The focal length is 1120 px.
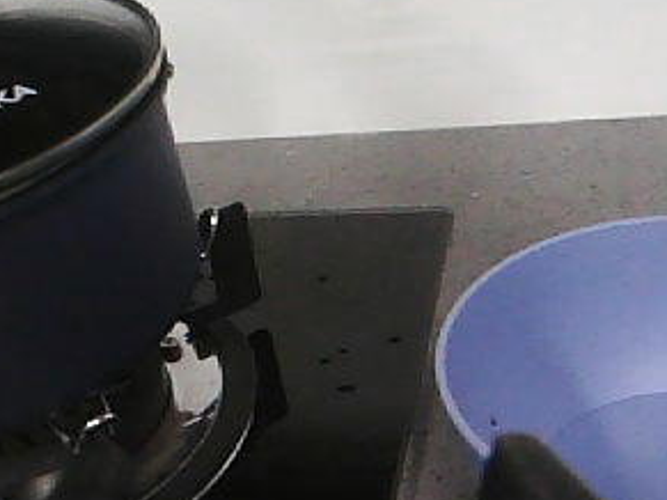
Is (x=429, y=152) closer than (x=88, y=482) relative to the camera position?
No

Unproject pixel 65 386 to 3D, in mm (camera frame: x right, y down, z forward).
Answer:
(-86, 44, 360)

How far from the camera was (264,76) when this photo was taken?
25.68 inches

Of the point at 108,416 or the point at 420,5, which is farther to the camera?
the point at 420,5

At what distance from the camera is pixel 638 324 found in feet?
1.321

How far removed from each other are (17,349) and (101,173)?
0.198 ft

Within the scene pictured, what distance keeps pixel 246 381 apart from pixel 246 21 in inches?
10.08

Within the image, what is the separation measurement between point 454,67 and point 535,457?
0.538m

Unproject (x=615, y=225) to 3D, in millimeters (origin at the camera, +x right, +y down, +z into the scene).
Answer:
(98, -9, 394)

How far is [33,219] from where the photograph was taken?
1.081ft

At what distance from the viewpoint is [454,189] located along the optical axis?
0.585m

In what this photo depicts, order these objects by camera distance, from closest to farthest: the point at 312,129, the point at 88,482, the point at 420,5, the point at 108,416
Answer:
1. the point at 88,482
2. the point at 108,416
3. the point at 420,5
4. the point at 312,129

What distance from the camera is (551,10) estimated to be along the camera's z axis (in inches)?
23.63

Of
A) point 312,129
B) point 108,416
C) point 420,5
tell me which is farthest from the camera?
point 312,129

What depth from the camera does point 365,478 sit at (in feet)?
1.328

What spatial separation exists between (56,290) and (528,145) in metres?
0.338

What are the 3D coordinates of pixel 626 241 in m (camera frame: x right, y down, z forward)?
(0.103, -0.003, 0.395)

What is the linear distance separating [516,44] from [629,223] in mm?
244

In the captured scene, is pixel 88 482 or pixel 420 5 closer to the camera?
pixel 88 482

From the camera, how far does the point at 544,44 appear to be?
61.2cm

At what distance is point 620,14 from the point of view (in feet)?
1.953

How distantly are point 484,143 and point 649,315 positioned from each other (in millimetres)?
239

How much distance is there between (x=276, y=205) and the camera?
0.601 meters
